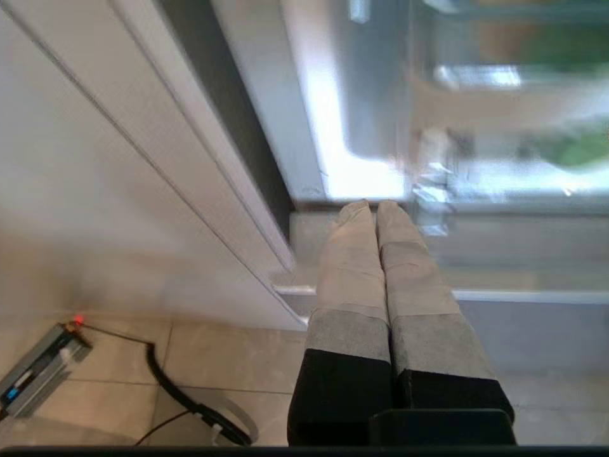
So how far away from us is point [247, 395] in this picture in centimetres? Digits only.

96.0

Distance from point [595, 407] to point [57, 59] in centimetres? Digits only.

110.2

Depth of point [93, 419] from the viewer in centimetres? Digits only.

93.1

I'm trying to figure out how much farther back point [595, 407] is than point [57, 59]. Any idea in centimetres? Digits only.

64.0

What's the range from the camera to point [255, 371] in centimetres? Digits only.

98.0

